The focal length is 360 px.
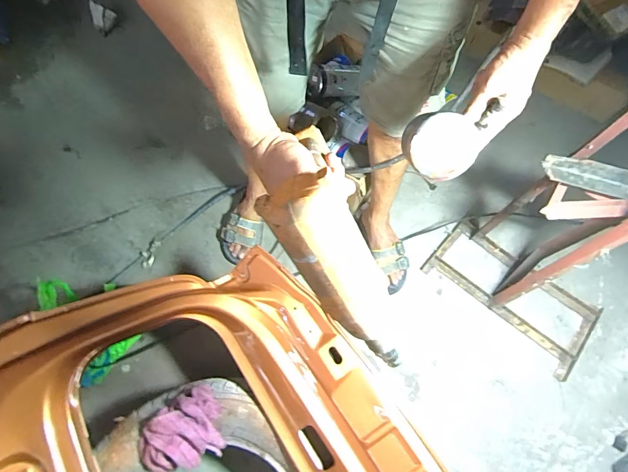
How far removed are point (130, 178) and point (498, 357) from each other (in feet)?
4.044

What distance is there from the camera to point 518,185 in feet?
3.989

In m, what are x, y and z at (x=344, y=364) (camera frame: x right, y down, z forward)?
(0.059, 0.251, 0.694)

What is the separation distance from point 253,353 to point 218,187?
1.961 feet

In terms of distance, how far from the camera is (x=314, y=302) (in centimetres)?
75.7

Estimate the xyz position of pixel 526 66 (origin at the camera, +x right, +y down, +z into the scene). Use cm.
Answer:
(26.6, -21.1, 44.6)

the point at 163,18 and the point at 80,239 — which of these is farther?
the point at 80,239

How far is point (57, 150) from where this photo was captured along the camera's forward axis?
3.848 feet

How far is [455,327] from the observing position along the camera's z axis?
0.998m

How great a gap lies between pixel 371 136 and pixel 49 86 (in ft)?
4.009

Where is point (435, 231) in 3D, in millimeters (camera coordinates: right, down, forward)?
(377, -13, 1099)

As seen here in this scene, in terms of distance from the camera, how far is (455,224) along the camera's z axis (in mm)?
1100

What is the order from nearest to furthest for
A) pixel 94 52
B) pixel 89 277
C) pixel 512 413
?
pixel 512 413
pixel 89 277
pixel 94 52

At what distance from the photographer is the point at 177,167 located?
1.196 metres

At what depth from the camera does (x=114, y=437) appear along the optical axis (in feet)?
2.329

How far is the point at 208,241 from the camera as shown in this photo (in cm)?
106.4

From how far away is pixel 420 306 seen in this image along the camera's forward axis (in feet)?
3.360

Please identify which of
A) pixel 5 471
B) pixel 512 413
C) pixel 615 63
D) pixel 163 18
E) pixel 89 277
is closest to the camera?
pixel 163 18

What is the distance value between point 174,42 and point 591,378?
1199 mm

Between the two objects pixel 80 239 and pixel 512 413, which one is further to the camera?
pixel 80 239

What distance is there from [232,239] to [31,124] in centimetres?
84.3

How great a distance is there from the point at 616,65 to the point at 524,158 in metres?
0.391
